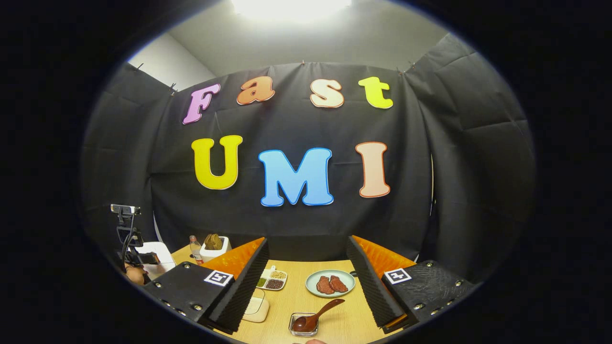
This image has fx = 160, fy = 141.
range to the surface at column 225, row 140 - 73.6 centimetres.
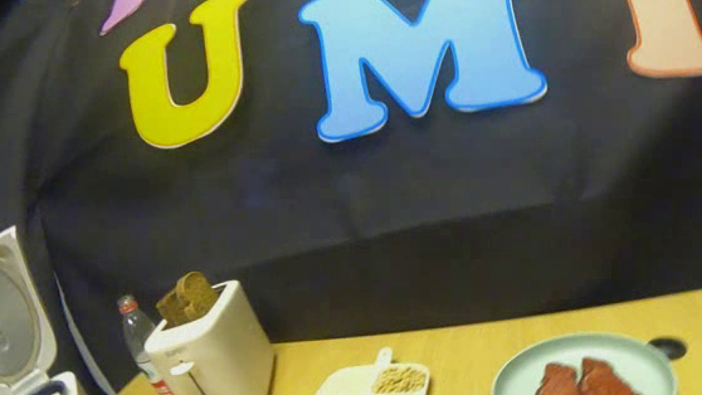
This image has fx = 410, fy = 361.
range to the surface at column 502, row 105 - 54.6 centimetres.
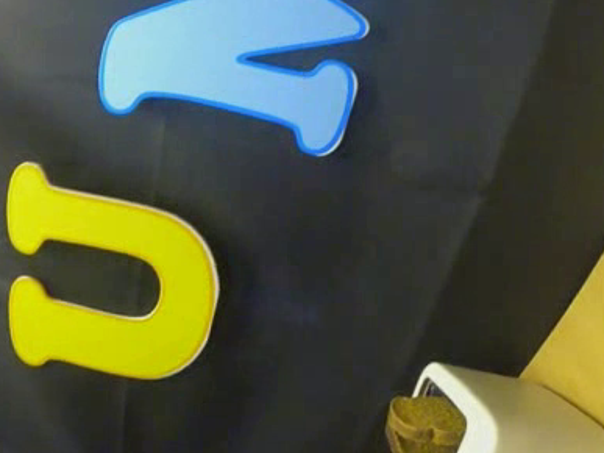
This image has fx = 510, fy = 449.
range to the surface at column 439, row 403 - 47.2 centimetres.
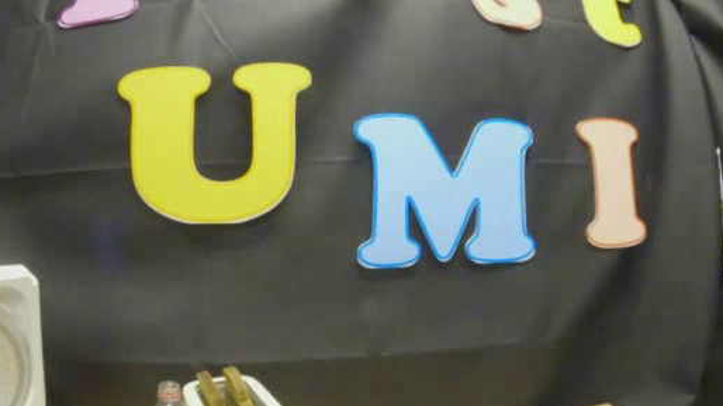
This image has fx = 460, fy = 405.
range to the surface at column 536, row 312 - 90.4 centimetres.
